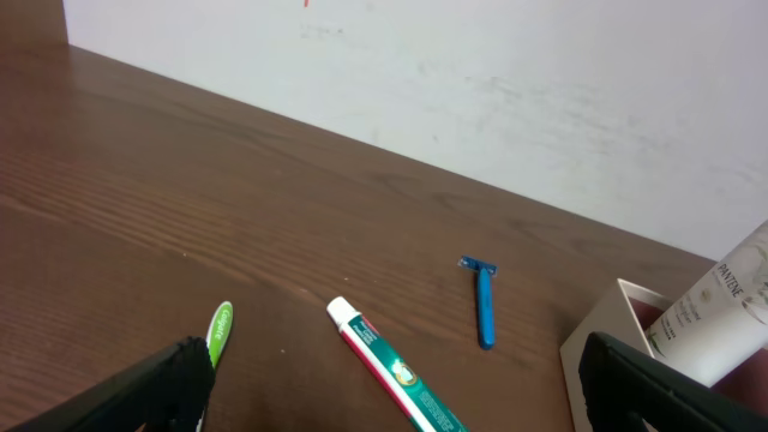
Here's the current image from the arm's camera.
For the fingers to line up with the blue razor at x=486, y=269, the hand should shift 4.0 inches to the right.
For the fingers to line up with the green toothbrush at x=220, y=328, the hand should shift 4.4 inches to the left.
Measured from the fingertips, the toothpaste tube at x=382, y=358 is 7.3 inches away.
